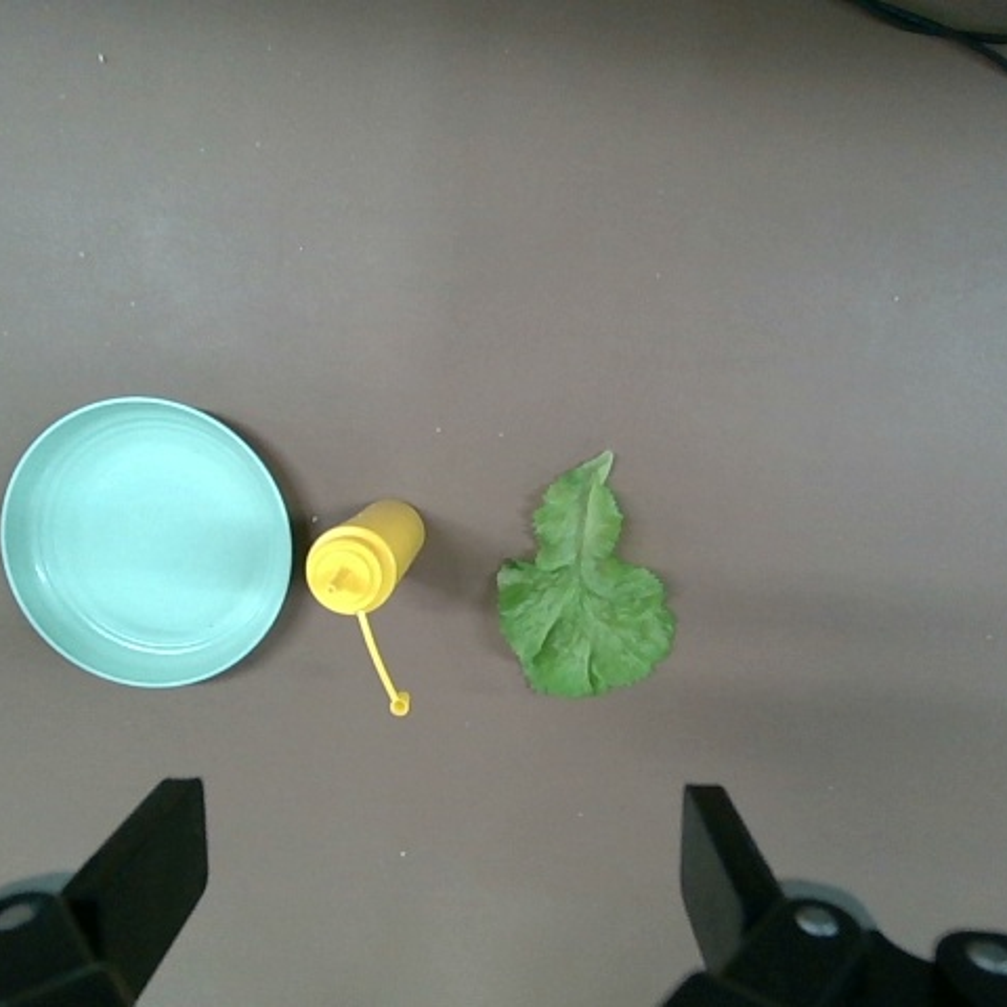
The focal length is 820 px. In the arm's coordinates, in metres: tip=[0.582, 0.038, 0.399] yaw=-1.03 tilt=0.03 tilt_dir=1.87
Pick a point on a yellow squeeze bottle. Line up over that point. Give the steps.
Yellow squeeze bottle: at (366, 559)
Spot straight below the gripper: (499, 530)
Gap right in the image ≈ -0.064 m
Gap up in the image ≈ 0.006 m (as if seen from straight overhead; perspective puts the point's pixel below the landing spot)
Image right, in the arm's axes = (cos(yaw), sin(yaw)) = (cos(-1.03), sin(-1.03)) = (0.515, -0.857)
Image up, in the arm's axes = (-sin(yaw), cos(yaw)) = (0.857, 0.515)
Move = gap right × image right + gap up × image up = -0.064 × (0.515, -0.857) + 0.006 × (0.857, 0.515) = (-0.028, 0.058) m
New position = tip + move = (0.582, 0.038) + (-0.028, 0.058) = (0.554, 0.096) m
Length of the move = √((-0.028)² + 0.058²) = 0.064 m
Lined up before moving (within 0.02 m)? 0.064 ≥ 0.02, so no
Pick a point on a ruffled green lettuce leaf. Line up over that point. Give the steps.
Ruffled green lettuce leaf: at (590, 598)
Spot straight below the gripper: (499, 530)
Gap right in the image ≈ 0.062 m
Gap up in the image ≈ -0.046 m
Image right, in the arm's axes = (cos(yaw), sin(yaw)) = (cos(-1.03), sin(-1.03)) = (0.515, -0.857)
Image up, in the arm's axes = (-sin(yaw), cos(yaw)) = (0.857, 0.515)
Move = gap right × image right + gap up × image up = 0.062 × (0.515, -0.857) + (-0.046) × (0.857, 0.515) = (-0.007, -0.077) m
New position = tip + move = (0.582, 0.038) + (-0.007, -0.077) = (0.575, -0.039) m
Length of the move = √((-0.007)² + (-0.077)²) = 0.077 m
Lined up before moving (within 0.02 m)? 0.077 ≥ 0.02, so no
